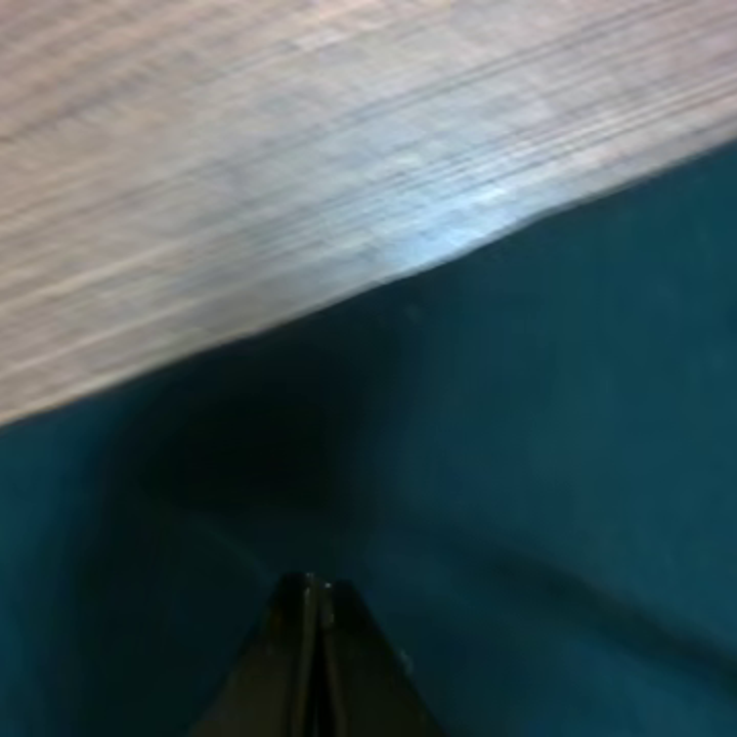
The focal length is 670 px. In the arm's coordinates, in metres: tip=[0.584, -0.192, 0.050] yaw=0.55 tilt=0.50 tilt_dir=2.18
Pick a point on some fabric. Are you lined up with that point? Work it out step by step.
Fabric: at (613, 439)
Spot straight below the gripper: (324, 534)
Offset right in the image ~ 0.062 m
Offset up in the image ~ 0.022 m
Image right, in the arm's axes = (cos(yaw), sin(yaw)) = (cos(0.55), sin(0.55)) = (0.853, 0.523)
Image up, in the arm's axes = (-sin(yaw), cos(yaw)) = (-0.523, 0.853)
Move = offset right * image right + offset up * image up = 0.062 * (0.853, 0.523) + 0.022 * (-0.523, 0.853) = (0.041, 0.051) m
Goal = tip + move = (0.584, -0.192) + (0.041, 0.051) = (0.625, -0.141) m
Length of the move = sqrt(0.041**2 + 0.051**2) = 0.065 m
Lined up (within 0.02 m)? 0.065 >= 0.02, so no
